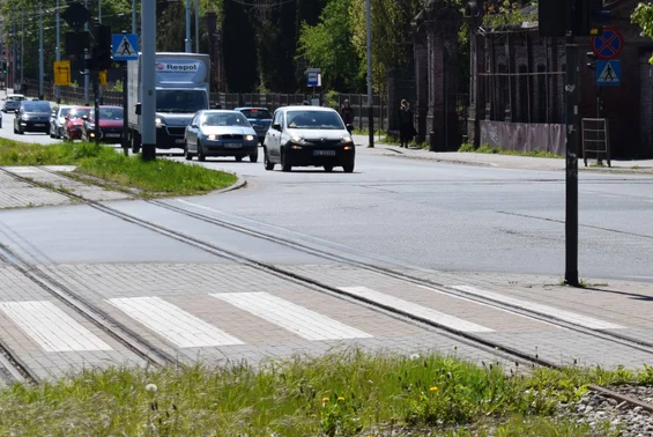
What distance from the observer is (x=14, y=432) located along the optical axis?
24.4ft

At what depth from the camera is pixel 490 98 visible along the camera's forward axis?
54.6 m

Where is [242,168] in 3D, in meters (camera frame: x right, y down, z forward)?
(-2.23, -1.33, 39.97)

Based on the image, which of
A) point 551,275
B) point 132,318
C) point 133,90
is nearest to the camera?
point 132,318

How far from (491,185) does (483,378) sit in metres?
22.6

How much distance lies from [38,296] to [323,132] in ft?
80.8

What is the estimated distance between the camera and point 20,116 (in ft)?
255

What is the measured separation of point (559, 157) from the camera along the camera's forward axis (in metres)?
46.6

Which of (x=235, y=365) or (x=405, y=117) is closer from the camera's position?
(x=235, y=365)

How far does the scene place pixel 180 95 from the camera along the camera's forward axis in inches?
2003

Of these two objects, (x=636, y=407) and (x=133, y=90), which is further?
(x=133, y=90)

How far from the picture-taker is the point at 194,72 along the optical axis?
51.3 m

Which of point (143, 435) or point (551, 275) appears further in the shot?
point (551, 275)

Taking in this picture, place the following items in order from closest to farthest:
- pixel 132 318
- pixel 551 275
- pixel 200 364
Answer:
pixel 200 364 < pixel 132 318 < pixel 551 275

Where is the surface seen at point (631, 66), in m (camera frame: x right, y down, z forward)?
(9.71, -4.83, 47.79)

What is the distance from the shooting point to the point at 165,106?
50.6 m

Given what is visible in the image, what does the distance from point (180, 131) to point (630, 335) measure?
39655 mm

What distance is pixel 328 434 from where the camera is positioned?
777 cm

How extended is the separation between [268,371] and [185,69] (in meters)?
42.6

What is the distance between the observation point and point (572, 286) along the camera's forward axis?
14391mm

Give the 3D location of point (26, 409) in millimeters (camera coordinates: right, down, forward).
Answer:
(-1571, 999, 7986)

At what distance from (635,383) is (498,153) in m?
43.5

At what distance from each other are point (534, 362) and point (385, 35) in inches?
2173
